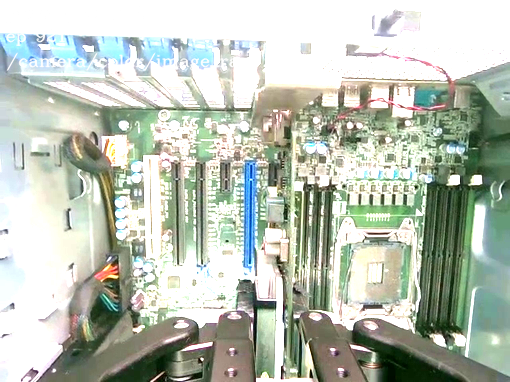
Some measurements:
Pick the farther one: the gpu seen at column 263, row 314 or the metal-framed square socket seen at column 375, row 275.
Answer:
The metal-framed square socket is further away.
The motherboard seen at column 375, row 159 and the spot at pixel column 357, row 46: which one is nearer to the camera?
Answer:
the spot at pixel column 357, row 46
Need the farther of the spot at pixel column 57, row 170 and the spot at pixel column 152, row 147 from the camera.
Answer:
Looks like the spot at pixel column 152, row 147.
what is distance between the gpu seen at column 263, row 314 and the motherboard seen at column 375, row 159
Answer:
approx 19.8 cm
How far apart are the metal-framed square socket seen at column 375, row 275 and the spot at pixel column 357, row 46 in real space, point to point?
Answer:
~21.8 cm
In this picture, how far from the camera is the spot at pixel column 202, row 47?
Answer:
Estimated at 14.1 cm.
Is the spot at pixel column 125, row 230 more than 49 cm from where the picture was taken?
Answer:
no
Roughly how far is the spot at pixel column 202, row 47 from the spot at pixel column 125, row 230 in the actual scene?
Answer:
It's about 18.0 cm.
